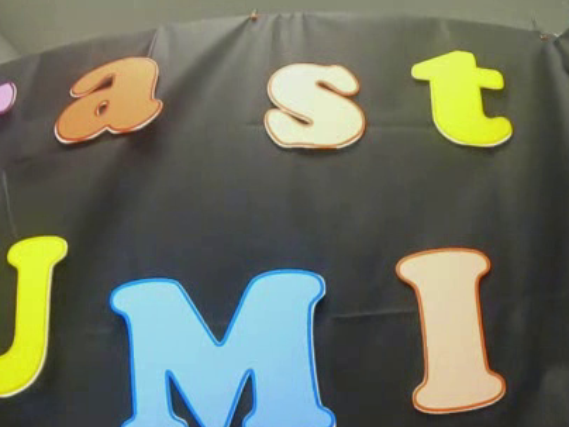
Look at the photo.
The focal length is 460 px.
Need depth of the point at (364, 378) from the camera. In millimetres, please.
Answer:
666 millimetres.
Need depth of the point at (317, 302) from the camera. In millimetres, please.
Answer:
723 millimetres.
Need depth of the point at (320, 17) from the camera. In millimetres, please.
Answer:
1037 millimetres.
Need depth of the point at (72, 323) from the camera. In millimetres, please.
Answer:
706 millimetres.
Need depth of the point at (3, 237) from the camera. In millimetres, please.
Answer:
759 millimetres.
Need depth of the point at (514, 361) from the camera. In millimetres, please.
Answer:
663 millimetres.
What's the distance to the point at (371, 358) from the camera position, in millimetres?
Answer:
681 millimetres.
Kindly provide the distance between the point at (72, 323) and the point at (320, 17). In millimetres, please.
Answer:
942 millimetres.
